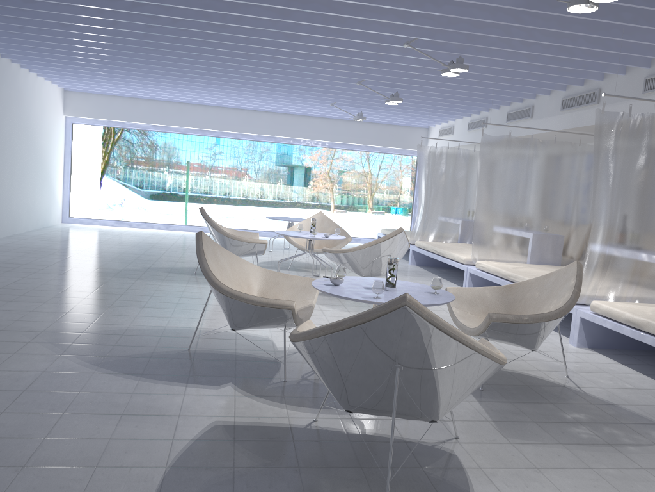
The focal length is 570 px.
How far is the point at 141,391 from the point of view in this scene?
9.30 feet

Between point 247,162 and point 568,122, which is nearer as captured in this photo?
point 568,122

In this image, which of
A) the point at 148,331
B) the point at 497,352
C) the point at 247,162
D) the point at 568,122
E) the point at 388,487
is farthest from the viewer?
the point at 247,162

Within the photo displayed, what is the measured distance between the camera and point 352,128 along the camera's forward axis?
37.1ft

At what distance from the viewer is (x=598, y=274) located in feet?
14.7

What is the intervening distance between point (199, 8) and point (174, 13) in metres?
0.42

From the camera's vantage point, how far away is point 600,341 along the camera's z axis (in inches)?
178

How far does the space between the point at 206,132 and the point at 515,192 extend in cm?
649

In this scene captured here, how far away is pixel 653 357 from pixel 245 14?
167 inches

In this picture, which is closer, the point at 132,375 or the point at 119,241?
the point at 132,375

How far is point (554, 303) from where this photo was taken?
3520 mm

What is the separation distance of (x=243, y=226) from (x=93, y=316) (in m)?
8.81

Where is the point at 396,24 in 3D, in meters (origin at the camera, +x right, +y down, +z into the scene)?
(0.60, -1.92, 4.93)

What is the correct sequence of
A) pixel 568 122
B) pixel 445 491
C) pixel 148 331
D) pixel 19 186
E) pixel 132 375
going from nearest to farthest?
pixel 445 491
pixel 132 375
pixel 148 331
pixel 568 122
pixel 19 186

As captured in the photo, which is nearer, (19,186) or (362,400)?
(362,400)

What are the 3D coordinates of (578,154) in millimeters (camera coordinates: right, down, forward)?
(2979, -1089, 6731)

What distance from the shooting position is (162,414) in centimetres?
258

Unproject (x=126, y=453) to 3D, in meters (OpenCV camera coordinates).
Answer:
(-0.78, 0.80, 2.20)

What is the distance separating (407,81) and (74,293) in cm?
461

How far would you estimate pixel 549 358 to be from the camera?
4.10 m

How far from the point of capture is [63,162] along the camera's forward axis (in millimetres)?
10619

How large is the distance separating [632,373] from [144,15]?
5.02 meters

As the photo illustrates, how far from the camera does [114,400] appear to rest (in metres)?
2.70
